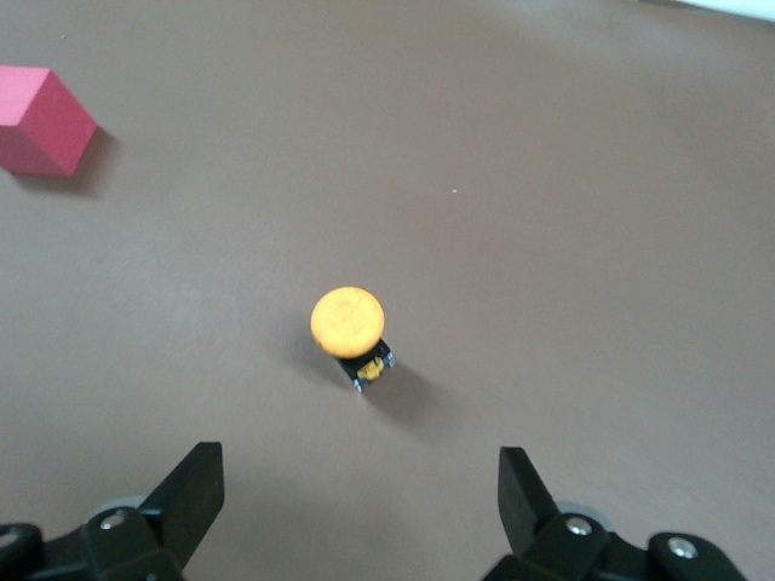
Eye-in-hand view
**is the gripper right of the button
(Y/N)**
Y.

**If you want to line up with the red cube, is it a left or a right move?**
left

**What is the depth value of the red cube?**
Roughly 35.0 cm from the viewpoint.

**To center the gripper's aim on the button, which vertical direction in the camera picture?**
Camera frame says up.

**How much does the wrist need to advance for the fingertips to be even with the button?**
7.8 cm forward.

